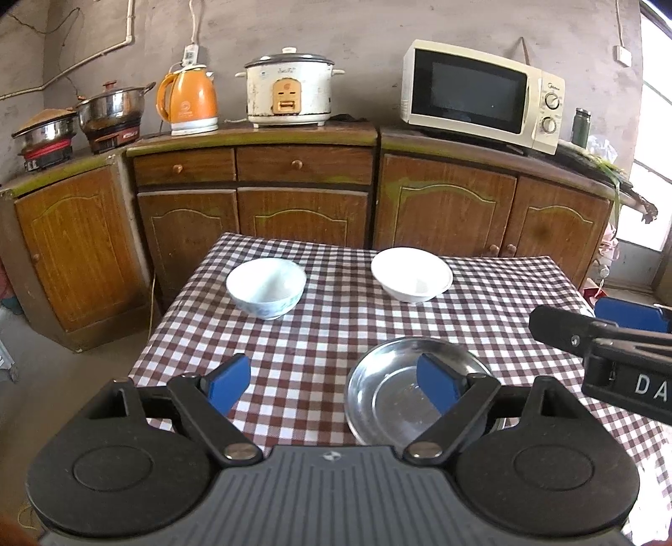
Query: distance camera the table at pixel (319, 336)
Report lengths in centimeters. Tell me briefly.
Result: It's roughly 48.7 cm from the lens.
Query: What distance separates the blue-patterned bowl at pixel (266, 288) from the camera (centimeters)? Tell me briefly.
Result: Depth: 54.1 cm.
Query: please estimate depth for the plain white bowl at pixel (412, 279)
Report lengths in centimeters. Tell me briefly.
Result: Roughly 60.7 cm.
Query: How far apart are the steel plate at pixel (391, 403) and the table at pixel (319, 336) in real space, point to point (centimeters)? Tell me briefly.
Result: About 15.9 cm apart.
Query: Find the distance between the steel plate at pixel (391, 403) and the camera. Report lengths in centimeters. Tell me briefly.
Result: Roughly 38.6 cm from the viewpoint.
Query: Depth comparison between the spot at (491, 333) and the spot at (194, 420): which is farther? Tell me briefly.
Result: I think the spot at (491, 333).
